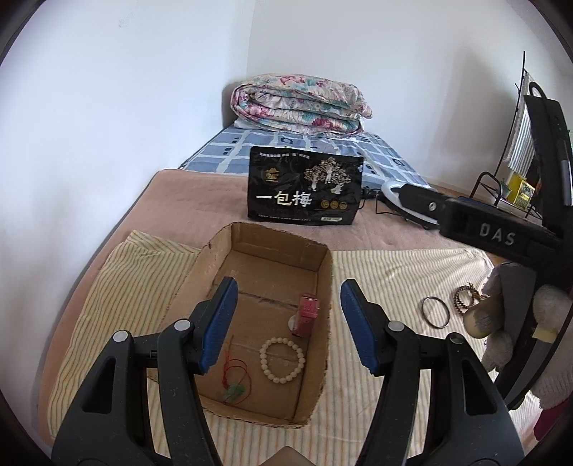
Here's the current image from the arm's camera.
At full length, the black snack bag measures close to 237 millimeters.
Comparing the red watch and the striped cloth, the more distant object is the striped cloth.
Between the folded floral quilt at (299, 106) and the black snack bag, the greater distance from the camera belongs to the folded floral quilt.
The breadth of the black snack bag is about 152 millimeters.
